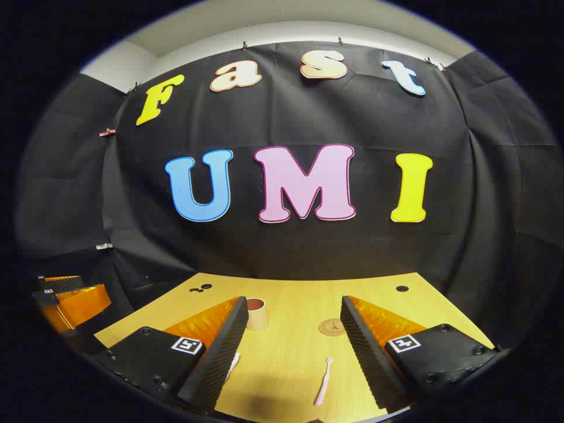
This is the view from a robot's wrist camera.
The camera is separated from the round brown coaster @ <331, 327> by four hundred thirty-five millimetres.
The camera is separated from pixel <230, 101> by six hundred six millimetres.
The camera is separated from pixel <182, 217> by seven hundred thirty-six millimetres.
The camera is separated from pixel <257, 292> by six hundred eighty millimetres.
